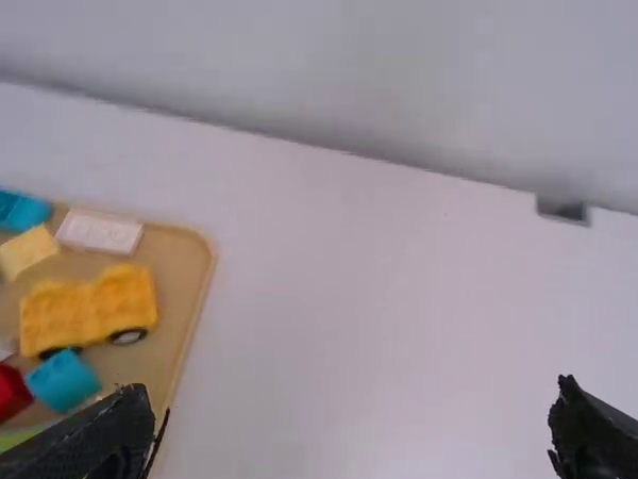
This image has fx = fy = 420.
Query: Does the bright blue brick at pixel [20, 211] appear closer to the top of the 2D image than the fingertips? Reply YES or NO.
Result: YES.
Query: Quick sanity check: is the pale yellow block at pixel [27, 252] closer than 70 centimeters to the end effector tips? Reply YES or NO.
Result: YES.
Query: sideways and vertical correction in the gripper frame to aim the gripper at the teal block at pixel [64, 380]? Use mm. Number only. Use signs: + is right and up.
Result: [-203, -133]
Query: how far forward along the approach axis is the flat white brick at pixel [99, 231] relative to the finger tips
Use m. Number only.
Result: 0.267
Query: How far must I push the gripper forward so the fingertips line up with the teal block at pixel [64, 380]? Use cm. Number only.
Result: 15.4
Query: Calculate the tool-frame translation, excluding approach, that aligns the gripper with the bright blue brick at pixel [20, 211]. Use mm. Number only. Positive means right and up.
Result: [-280, -44]
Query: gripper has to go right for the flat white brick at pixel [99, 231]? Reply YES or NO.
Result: NO.
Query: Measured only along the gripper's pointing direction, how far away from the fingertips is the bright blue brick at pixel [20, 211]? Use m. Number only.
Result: 0.261
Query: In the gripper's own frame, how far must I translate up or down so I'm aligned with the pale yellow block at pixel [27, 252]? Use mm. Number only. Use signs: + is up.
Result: -70
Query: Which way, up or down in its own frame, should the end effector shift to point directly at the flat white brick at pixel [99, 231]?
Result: down
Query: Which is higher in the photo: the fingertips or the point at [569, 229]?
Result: The point at [569, 229].
